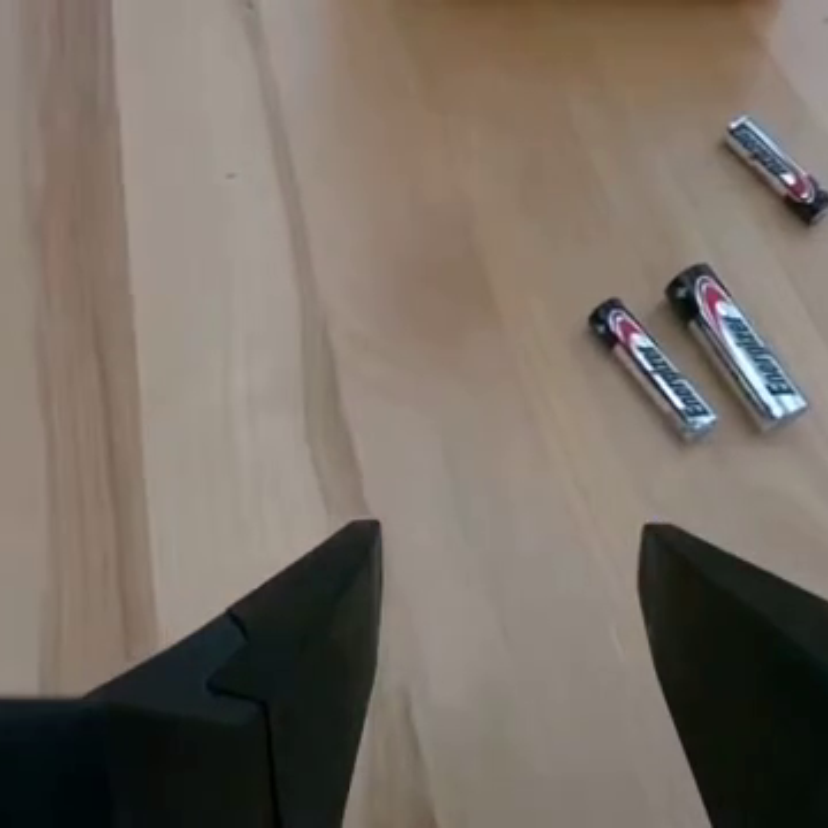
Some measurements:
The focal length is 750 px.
[request] If the image is split into two equal columns numbered 0 and 1 from the right, which holds the black-and-copper battery near (617,330), column 0 or column 1? Return JSON.
[reply] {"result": "column 0"}
[request] If this photo were rotated 90 degrees clockwise, would the silver battery near (792,182) be below or above the black-and-copper battery near (617,330)? Return JSON.
[reply] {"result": "below"}
[request] To find the silver battery near (792,182) in a copy of this photo flipped top-to-bottom, should you look on the left or right? Return JSON.
[reply] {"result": "right"}
